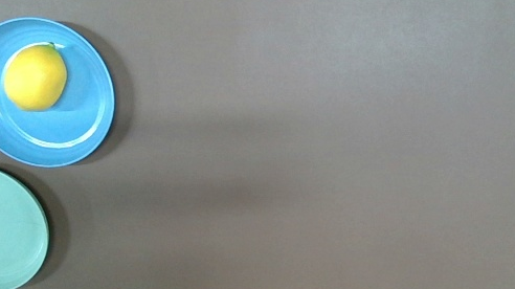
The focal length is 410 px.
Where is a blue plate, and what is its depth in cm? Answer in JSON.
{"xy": [58, 136], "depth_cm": 55.6}
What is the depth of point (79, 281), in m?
0.609
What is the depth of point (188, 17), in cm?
53.4
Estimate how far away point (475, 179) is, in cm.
57.2
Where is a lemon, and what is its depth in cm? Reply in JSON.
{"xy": [35, 79], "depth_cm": 49.8}
